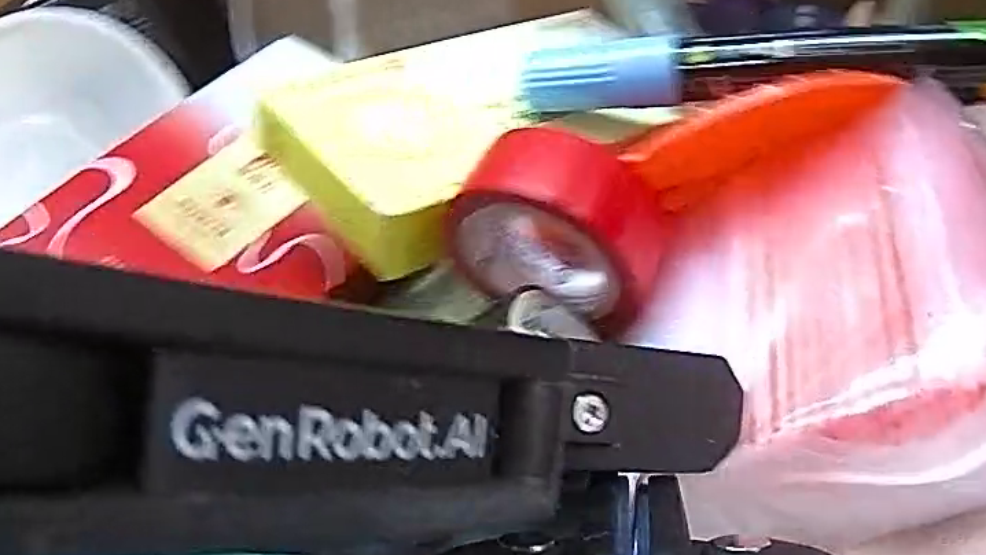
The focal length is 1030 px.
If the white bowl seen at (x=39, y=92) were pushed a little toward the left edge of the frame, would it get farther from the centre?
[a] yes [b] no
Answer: a
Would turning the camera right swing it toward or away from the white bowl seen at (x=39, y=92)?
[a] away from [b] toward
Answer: a
